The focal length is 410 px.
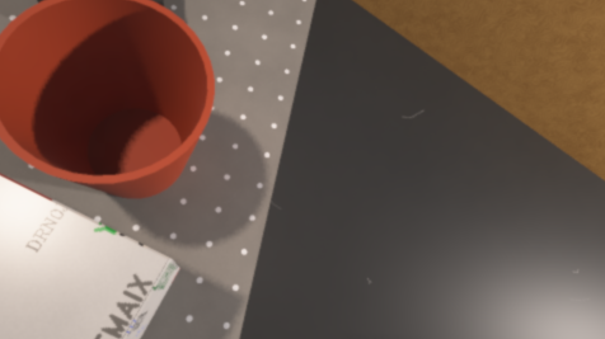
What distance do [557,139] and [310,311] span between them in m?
0.51

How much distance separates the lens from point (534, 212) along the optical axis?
306 millimetres

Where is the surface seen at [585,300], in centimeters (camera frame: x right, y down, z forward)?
(20.5, 9.5, 29.7)

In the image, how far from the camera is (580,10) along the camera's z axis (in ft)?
1.39

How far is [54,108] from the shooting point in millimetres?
195

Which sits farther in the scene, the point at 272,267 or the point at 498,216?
the point at 498,216

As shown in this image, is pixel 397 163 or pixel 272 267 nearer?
pixel 272 267

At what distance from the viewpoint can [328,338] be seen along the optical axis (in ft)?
0.80

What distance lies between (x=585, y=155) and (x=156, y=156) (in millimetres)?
597

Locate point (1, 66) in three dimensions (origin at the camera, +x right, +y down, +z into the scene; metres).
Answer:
(-0.113, -0.039, 0.156)

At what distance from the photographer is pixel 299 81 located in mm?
285

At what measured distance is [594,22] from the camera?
426 mm

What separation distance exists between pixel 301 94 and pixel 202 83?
113 millimetres

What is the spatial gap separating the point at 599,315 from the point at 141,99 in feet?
1.14

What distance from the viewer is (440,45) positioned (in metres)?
0.56

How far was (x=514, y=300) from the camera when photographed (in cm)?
28.2

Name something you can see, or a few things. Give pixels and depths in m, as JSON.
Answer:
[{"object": "cup", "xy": [101, 90], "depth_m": 0.221}]
